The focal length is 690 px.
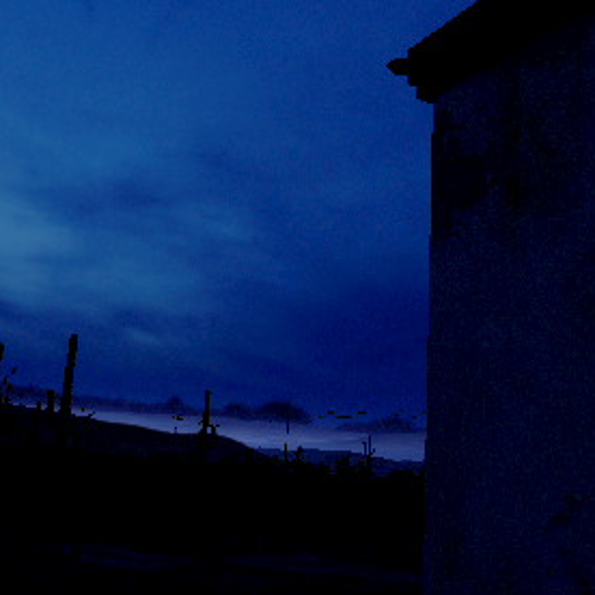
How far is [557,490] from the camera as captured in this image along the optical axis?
2.47m

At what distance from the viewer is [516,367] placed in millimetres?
2699

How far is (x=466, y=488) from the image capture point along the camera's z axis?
9.21ft

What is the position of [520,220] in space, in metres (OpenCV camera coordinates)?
(0.84, -0.30, 2.80)

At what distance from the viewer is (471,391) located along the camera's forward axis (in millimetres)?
2871

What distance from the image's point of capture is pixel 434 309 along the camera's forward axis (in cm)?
313

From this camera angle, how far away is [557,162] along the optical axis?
8.85 ft

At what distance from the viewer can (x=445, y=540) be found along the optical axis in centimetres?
286

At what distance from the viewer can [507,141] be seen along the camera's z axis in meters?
2.93

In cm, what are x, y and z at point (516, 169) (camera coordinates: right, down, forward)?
(85, -51, 286)

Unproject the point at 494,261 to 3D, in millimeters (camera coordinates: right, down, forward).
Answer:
(768, -143, 2876)

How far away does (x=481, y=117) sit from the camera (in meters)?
3.08
